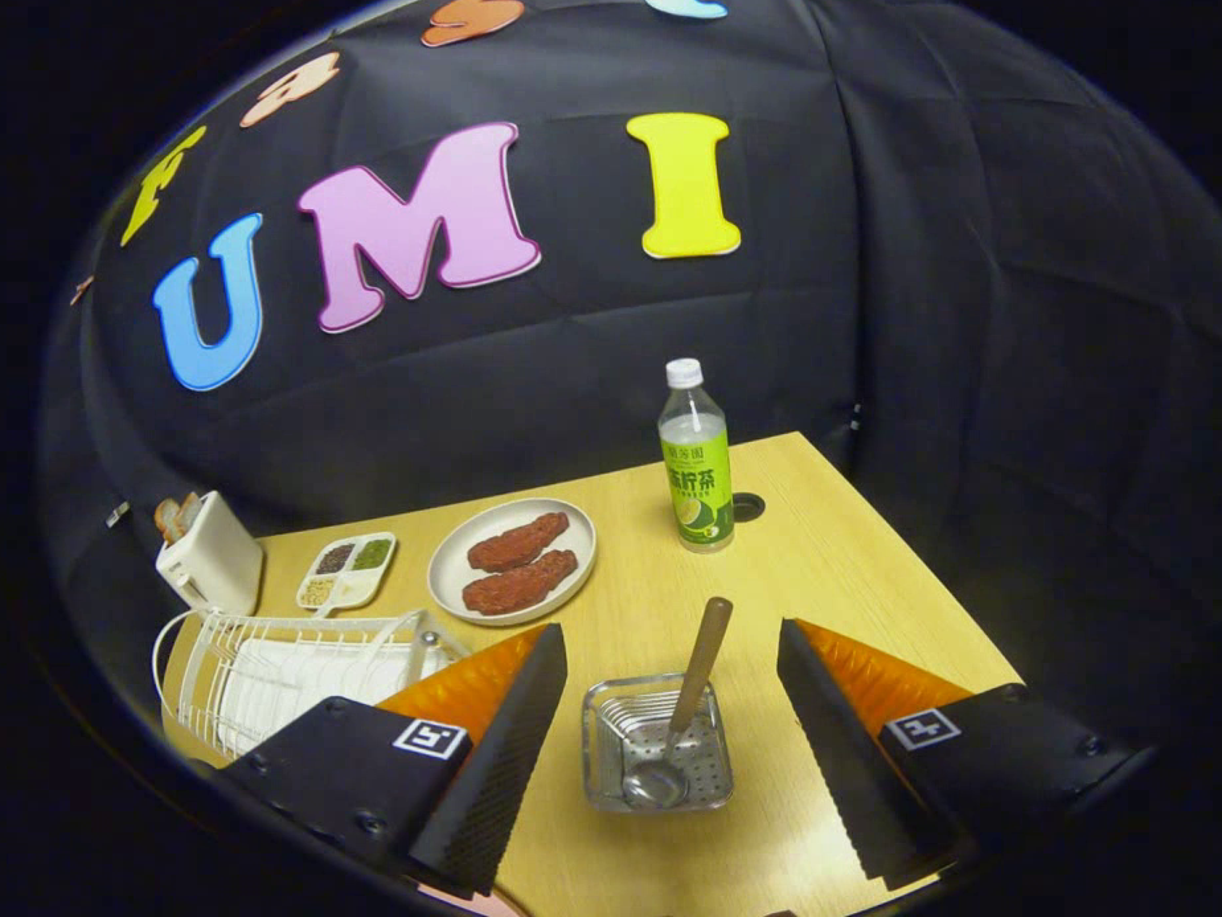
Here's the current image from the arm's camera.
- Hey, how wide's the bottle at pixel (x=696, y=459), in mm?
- 55 millimeters
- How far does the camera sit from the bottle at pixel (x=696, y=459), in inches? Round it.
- 14 inches
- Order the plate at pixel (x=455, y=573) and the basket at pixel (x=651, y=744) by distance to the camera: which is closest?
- the basket
